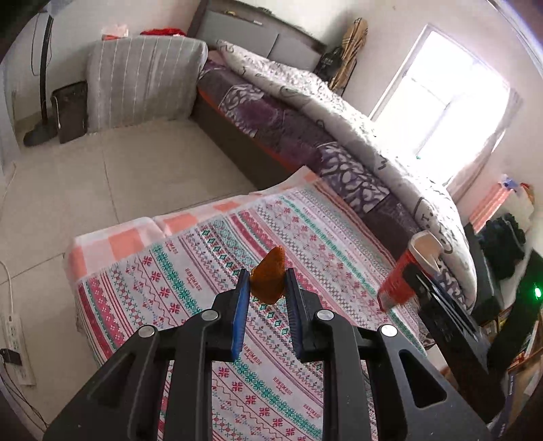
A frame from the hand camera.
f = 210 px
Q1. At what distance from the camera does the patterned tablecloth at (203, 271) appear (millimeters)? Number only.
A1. 311

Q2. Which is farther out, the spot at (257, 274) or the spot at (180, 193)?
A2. spot at (180, 193)

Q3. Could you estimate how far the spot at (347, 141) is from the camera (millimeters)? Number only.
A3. 676

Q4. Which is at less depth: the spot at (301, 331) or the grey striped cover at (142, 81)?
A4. spot at (301, 331)

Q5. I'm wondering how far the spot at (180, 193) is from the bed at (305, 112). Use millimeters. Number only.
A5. 595

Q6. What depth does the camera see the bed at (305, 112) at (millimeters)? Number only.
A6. 752

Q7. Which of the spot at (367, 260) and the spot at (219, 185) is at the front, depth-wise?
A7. spot at (367, 260)

